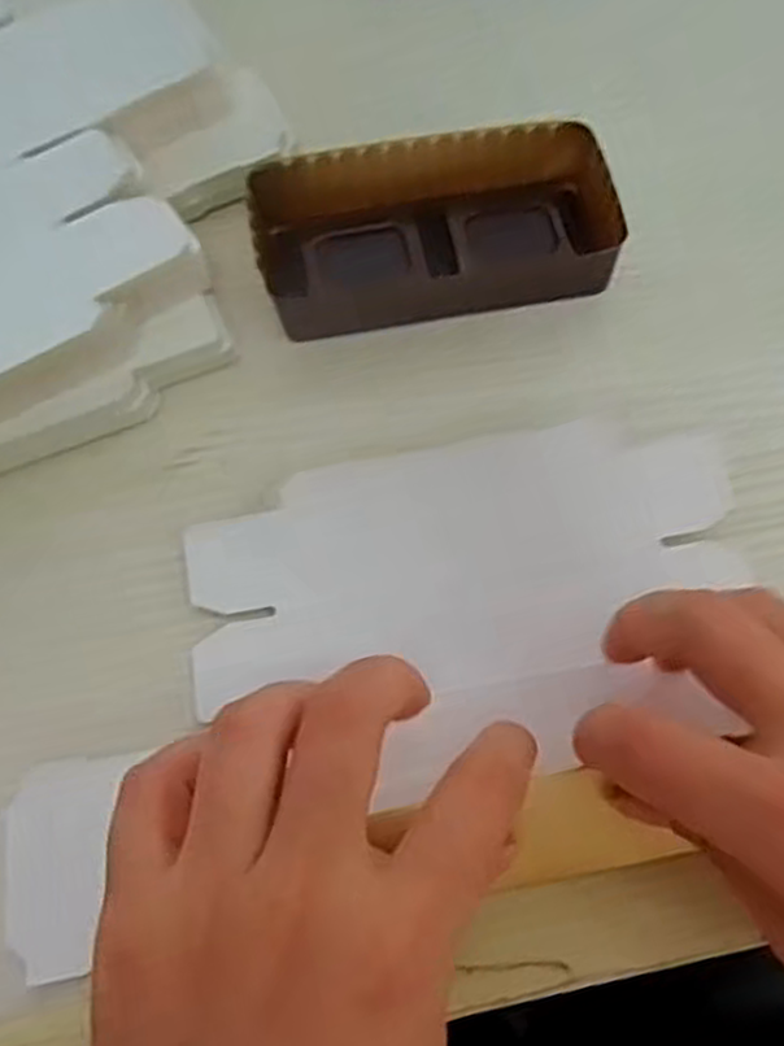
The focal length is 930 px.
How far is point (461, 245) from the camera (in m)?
0.293
